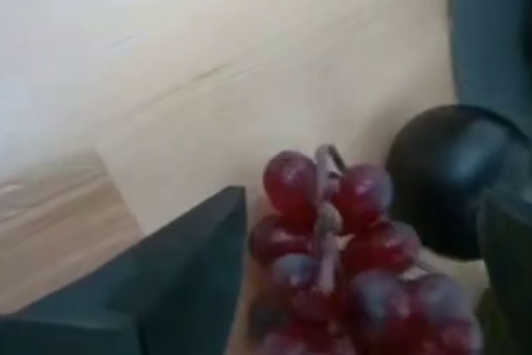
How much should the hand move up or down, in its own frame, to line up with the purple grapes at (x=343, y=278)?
Down by 0.032 meters.

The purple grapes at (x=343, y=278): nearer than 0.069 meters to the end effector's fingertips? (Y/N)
Y.

